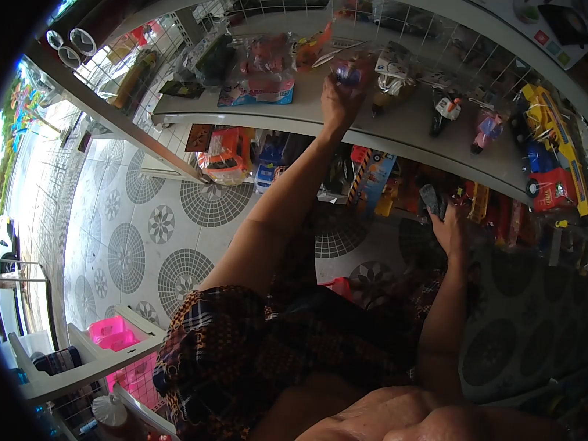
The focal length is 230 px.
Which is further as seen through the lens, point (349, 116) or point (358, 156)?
point (358, 156)

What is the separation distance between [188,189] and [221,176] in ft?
1.158

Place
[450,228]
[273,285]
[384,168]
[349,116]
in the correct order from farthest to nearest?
[384,168] → [273,285] → [349,116] → [450,228]

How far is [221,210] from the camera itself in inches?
36.27

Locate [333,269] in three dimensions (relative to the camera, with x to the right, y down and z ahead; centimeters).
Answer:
(14.7, 18.4, 82.7)

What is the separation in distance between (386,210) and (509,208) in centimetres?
43.0

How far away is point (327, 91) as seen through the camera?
356 mm

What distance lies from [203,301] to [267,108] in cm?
41.1

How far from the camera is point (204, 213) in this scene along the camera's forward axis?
93.1cm

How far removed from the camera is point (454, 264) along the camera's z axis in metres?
0.303

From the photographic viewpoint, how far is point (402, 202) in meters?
0.690

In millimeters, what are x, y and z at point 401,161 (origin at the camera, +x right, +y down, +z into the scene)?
(353, -201, 679)

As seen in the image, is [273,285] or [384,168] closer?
[273,285]

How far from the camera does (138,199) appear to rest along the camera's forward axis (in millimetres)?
1002

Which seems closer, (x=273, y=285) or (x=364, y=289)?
(x=273, y=285)

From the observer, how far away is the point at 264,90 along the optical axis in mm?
453

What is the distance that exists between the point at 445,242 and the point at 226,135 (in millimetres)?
615

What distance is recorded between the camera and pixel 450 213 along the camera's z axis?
313mm

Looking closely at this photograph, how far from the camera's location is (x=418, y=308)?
39.1cm

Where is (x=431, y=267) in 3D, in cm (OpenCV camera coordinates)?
(48.7, 16.9, 69.1)

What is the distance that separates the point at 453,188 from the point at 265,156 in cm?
60.6

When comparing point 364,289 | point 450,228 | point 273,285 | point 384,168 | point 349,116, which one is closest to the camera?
point 450,228

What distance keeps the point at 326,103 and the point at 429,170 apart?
47.1 cm
